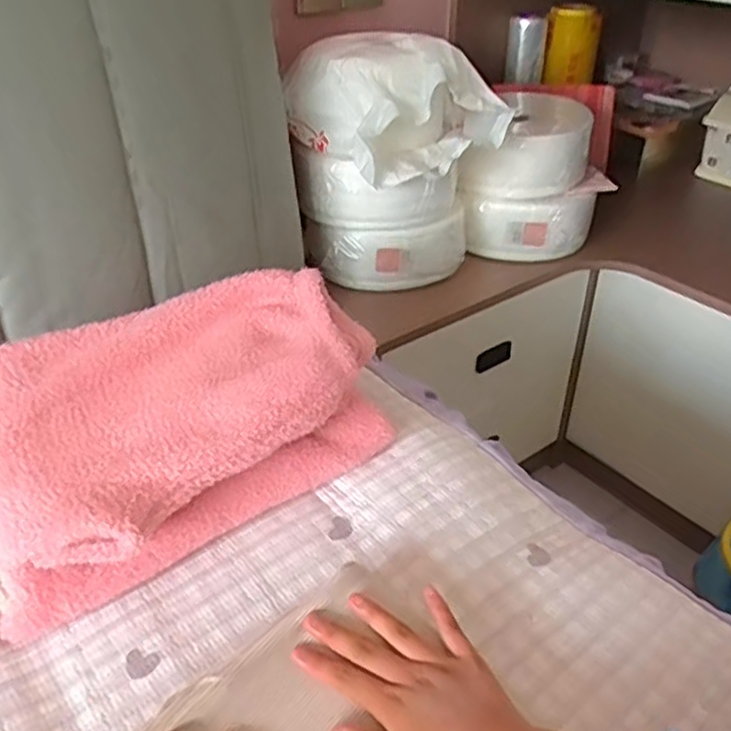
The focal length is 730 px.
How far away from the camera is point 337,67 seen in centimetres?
100.1

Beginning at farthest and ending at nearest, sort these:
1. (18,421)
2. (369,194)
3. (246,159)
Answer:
1. (369,194)
2. (246,159)
3. (18,421)

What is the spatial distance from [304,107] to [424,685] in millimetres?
823

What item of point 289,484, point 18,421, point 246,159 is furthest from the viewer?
point 246,159

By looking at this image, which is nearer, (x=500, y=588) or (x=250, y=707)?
(x=250, y=707)

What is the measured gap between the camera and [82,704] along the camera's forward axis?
1.693ft

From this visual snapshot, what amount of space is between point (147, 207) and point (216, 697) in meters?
0.54

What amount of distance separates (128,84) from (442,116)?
532 mm

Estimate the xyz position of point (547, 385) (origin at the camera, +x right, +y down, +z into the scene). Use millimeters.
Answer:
(371, 40, 1486)

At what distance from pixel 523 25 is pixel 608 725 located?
1.34 metres

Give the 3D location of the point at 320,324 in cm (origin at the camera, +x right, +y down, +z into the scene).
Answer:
(-4.0, -3.7, 66.3)

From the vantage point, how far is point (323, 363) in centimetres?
62.4

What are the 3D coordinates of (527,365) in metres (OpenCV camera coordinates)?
(0.330, 0.001, 1.486)

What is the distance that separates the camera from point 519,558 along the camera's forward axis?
23.96 inches

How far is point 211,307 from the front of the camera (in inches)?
26.30

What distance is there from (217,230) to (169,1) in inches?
9.89

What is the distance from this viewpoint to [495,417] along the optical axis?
5.174 ft

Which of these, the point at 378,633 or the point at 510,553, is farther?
the point at 510,553

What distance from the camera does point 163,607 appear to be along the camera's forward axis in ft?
1.89

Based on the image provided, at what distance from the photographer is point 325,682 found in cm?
49.1

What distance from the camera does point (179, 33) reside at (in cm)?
76.5

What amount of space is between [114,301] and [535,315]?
2.816 ft

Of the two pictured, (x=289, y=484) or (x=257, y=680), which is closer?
(x=257, y=680)
